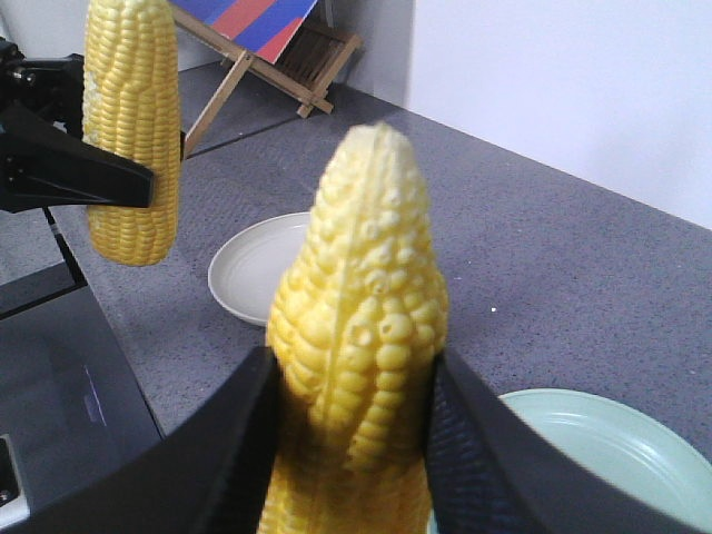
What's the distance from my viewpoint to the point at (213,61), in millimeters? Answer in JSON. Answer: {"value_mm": 1306}
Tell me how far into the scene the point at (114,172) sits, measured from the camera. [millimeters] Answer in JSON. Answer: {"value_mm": 272}
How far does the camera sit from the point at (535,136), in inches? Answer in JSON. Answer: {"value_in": 31.0}
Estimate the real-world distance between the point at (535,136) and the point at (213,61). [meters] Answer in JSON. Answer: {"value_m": 0.839}
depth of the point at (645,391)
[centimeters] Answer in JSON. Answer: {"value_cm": 46.5}
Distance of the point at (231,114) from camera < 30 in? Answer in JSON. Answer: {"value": false}
